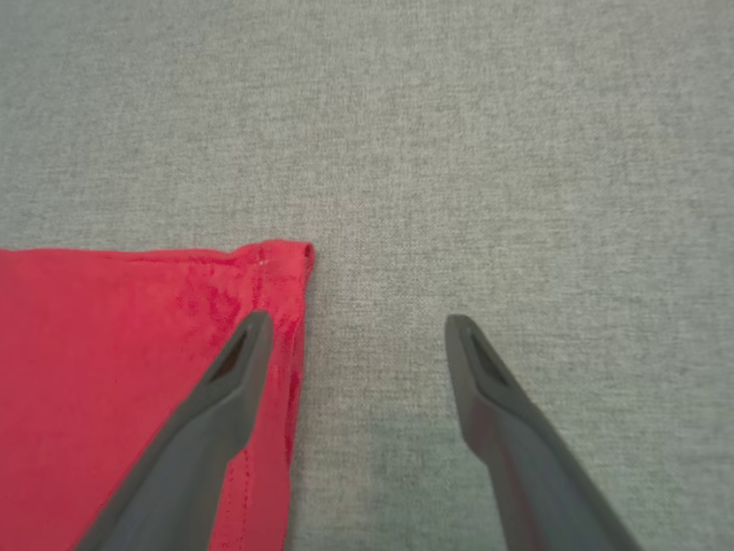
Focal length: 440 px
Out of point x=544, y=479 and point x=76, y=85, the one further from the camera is point x=76, y=85.
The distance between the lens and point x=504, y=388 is 0.083 m.
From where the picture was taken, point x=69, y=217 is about 0.154 m away.
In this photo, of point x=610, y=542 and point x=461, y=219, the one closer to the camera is point x=610, y=542.
